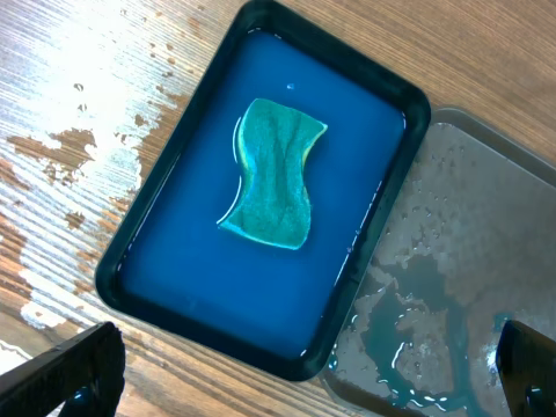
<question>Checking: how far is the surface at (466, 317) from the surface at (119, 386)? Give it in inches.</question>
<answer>approx. 13.7 in</answer>
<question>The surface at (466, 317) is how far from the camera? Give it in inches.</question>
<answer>approx. 14.0 in</answer>
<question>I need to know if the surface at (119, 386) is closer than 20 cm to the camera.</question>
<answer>yep</answer>
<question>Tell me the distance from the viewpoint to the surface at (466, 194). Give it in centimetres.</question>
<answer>approx. 36.3 cm</answer>
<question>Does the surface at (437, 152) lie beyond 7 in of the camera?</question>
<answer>yep</answer>
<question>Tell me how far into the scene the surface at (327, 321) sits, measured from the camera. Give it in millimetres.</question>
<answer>approx. 321 mm</answer>
